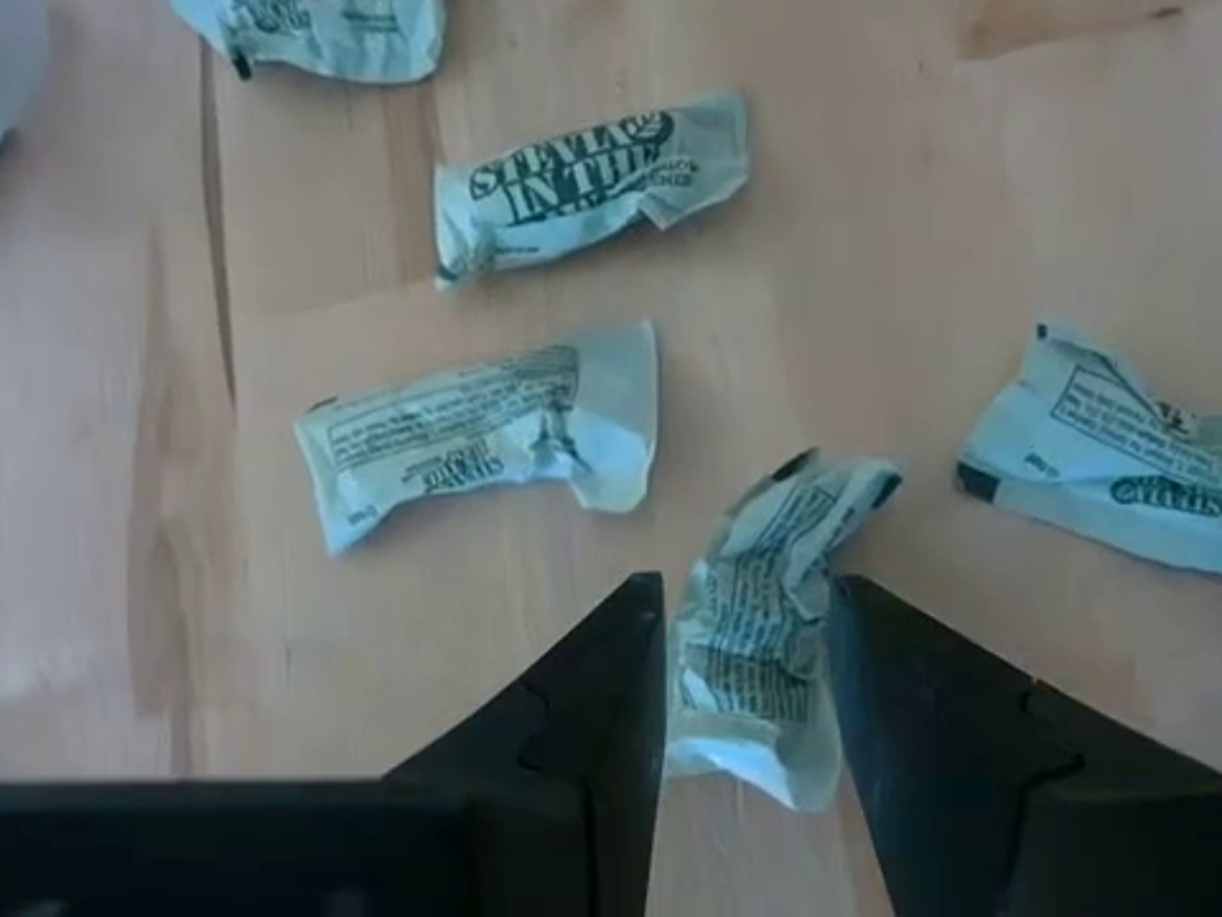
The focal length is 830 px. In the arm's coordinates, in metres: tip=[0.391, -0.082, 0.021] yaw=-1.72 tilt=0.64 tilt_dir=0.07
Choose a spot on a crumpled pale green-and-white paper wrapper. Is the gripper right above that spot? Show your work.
Crumpled pale green-and-white paper wrapper: at (762, 625)
Spot straight below the gripper: (752, 612)
Offset right in the image ≈ 0.001 m
Offset up in the image ≈ -0.002 m
Image right, in the arm's axes = (cos(yaw), sin(yaw)) = (cos(-1.72), sin(-1.72)) = (-0.149, -0.989)
Image up, in the arm's axes = (-sin(yaw), cos(yaw)) = (0.989, -0.149)
Move = offset right × image right + offset up × image up = 0.001 × (-0.149, -0.989) + (-0.002) × (0.989, -0.149) = (-0.002, -0.001) m
Goal = tip + move = (0.391, -0.082) + (-0.002, -0.001) = (0.389, -0.083) m
Length of the move = √((-0.002)² + (-0.001)²) = 0.002 m
Lined up (within 0.02 m)? 0.002 < 0.02, so yes
